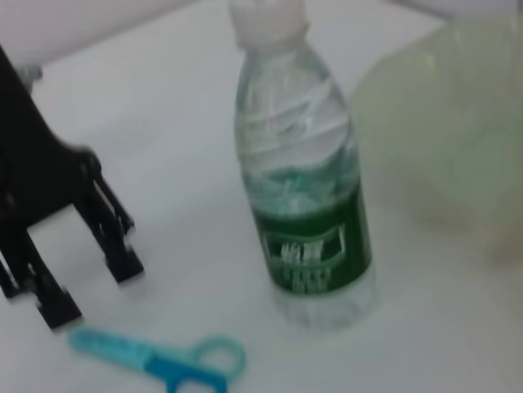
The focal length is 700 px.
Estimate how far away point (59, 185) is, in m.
0.369
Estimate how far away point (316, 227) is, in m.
0.351
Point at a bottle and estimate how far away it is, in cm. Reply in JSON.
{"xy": [296, 141], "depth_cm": 32.7}
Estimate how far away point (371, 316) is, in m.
0.400
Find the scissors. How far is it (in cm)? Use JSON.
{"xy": [174, 366], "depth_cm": 39.8}
